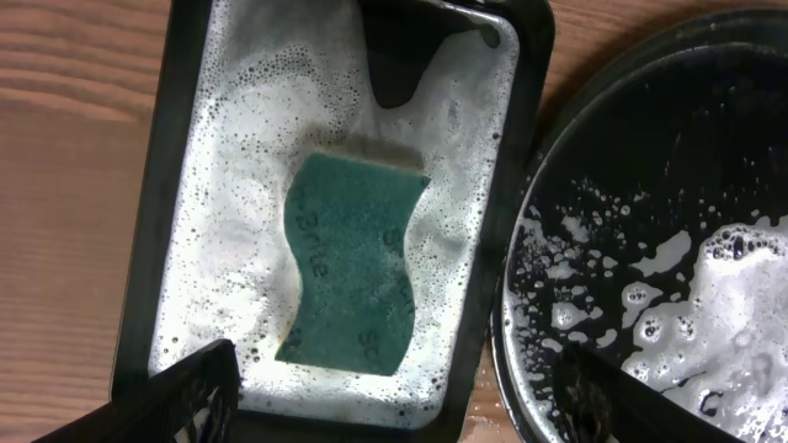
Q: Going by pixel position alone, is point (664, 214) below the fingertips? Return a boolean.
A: False.
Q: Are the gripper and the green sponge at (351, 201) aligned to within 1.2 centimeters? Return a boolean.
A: false
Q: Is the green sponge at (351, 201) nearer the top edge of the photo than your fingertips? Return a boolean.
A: True.
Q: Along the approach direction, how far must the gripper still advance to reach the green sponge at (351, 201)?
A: I'd say 124 millimeters.
